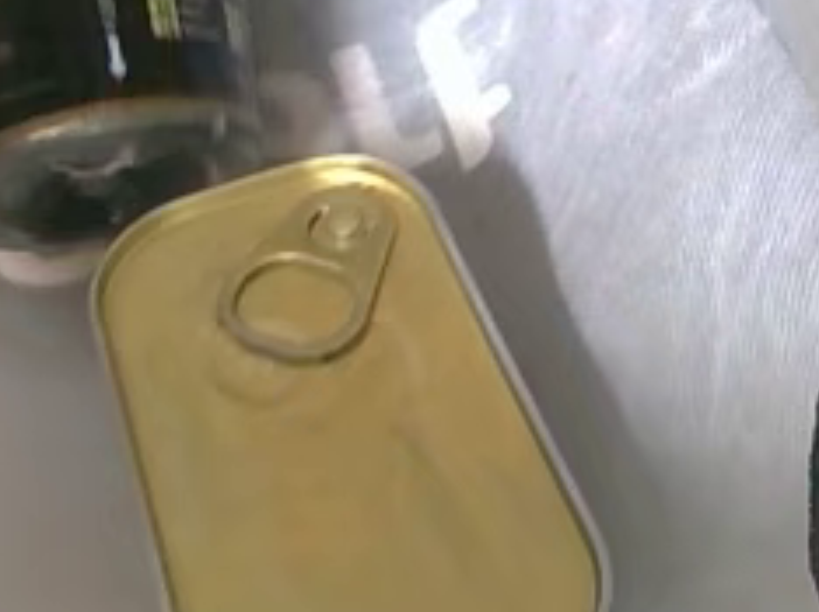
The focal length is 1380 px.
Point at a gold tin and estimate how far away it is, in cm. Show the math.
Position in the image: (337, 477)
Edge pixels: (162, 583), (544, 426)
Size in pixels = sqrt((544 - 162)^2 + (583 - 426)^2) = 413 px
True size ≈ 5.8 cm
Depth = focal length * true size / size in pixels = 1380 * 5.8 / 413 = 19.4 cm
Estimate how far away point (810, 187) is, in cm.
26.1
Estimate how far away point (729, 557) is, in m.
0.232
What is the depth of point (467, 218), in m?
0.268
